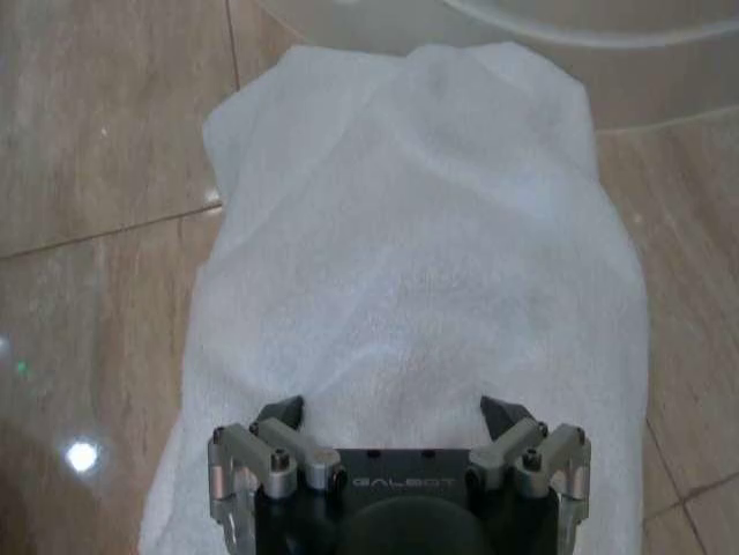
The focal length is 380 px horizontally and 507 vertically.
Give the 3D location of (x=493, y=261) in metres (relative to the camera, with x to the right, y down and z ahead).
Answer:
(0.079, -0.011, 0.243)

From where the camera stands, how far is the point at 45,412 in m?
0.334

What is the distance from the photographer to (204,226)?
39.1 centimetres

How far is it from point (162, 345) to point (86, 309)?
0.272ft

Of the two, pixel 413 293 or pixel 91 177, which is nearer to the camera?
pixel 413 293

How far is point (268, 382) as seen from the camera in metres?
0.222

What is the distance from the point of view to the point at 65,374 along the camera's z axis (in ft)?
1.130

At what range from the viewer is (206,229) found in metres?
0.390

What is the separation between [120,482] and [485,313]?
319 mm

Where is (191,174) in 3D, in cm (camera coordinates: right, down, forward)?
(-19.7, -9.0, 40.6)

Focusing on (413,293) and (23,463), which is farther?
(23,463)

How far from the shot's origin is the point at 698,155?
0.434 meters

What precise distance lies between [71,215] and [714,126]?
2.395 feet

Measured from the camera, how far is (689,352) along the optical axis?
0.374 m

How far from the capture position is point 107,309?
364 mm

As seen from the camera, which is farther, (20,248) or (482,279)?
(20,248)

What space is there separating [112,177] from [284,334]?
0.306m

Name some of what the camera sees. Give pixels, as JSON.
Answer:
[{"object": "towel", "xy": [427, 254]}]
